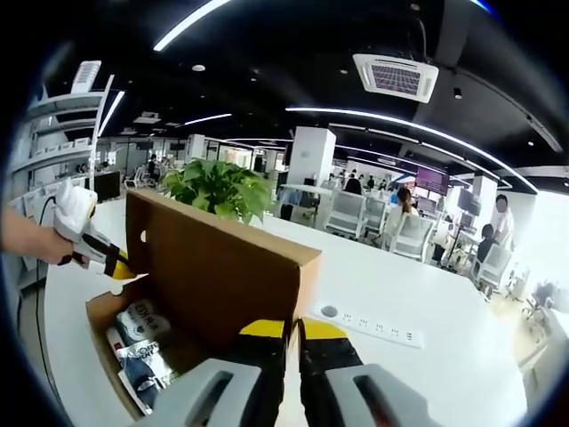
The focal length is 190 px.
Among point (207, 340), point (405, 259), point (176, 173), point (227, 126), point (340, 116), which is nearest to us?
point (207, 340)

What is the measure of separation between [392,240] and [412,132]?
376.6 centimetres

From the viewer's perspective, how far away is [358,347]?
304 mm

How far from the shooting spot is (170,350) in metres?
0.17

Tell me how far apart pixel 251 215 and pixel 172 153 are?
6730 mm

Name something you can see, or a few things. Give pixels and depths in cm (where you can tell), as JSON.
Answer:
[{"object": "lid", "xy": [213, 267]}, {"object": "packets", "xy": [142, 351]}, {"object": "white power strip", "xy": [373, 329], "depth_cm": 35.4}]

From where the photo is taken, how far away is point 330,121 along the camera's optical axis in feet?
14.85

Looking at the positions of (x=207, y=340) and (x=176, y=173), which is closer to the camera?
(x=207, y=340)

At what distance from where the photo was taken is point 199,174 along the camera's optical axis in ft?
1.56

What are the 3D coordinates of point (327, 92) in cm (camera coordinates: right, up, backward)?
(71.0, 275.3, -298.9)

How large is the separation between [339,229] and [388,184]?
11.753ft

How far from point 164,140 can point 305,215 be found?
5.66 meters

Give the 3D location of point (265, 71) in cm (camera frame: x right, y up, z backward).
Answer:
(-48.8, 286.5, -249.6)

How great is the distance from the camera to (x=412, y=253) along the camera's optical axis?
6.213 ft

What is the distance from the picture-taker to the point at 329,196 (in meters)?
2.83

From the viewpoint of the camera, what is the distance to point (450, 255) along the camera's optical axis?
279.5cm

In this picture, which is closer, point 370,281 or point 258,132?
point 370,281

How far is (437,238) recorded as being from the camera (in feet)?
10.88
